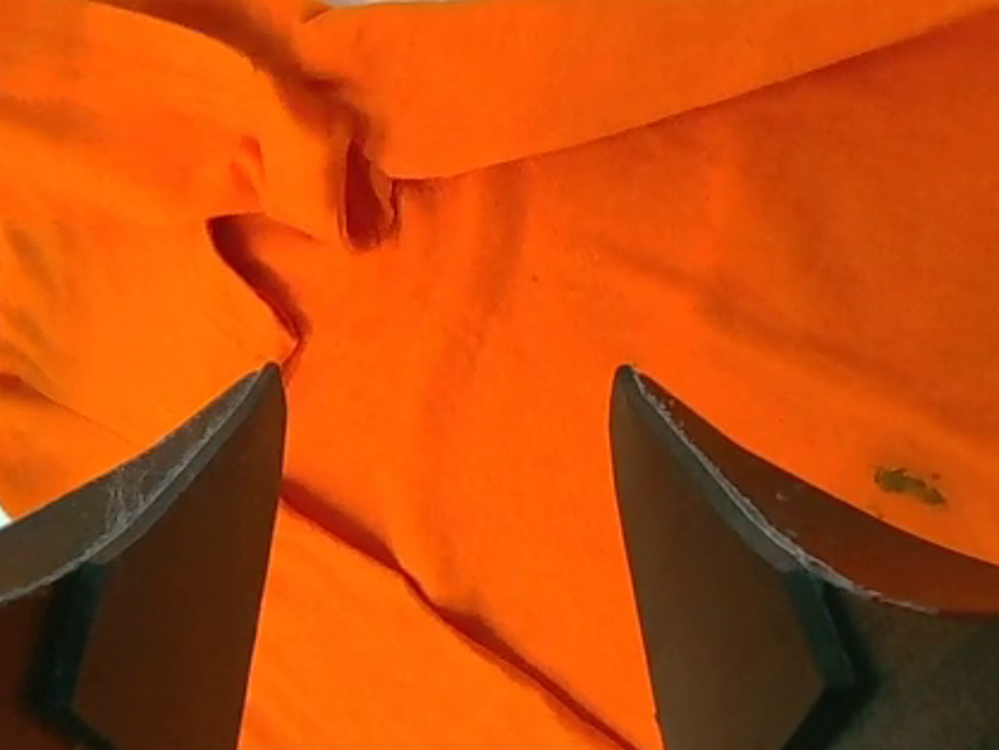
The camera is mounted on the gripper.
my fingertips and the orange cloth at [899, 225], less than 23 cm apart?
Yes

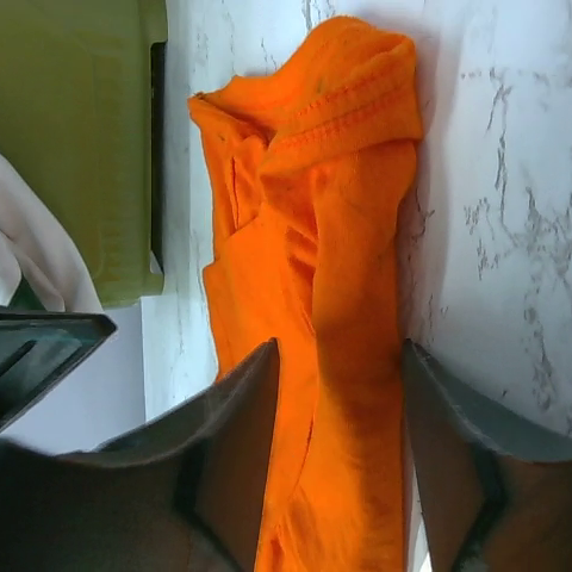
my fingertips and the orange cloth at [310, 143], less than 2.7 cm apart?
No

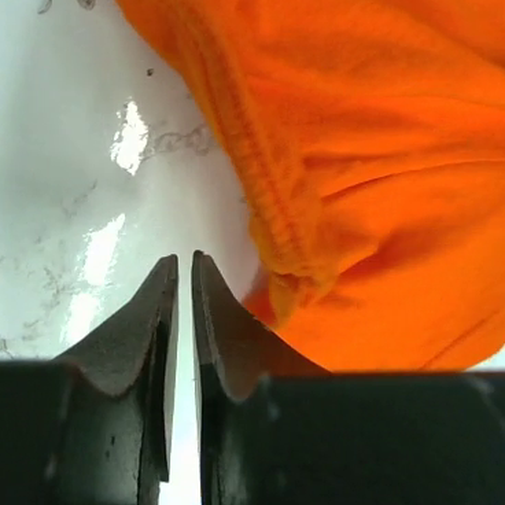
my fingertips and the orange t-shirt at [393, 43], less than 5.4 cm apart?
No

